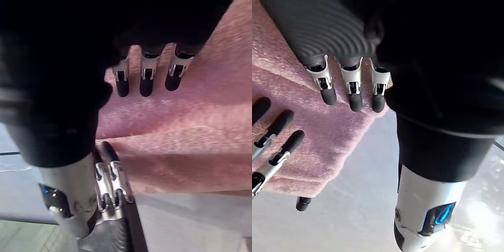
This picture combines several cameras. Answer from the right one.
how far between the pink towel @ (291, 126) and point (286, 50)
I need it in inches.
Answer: 3.3 in
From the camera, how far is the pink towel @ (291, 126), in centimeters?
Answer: 19.1 cm
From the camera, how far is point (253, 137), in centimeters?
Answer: 20.1 cm
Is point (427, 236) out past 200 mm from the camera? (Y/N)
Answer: N
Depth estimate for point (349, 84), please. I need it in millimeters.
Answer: 166 mm
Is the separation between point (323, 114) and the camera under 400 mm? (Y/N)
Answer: Y
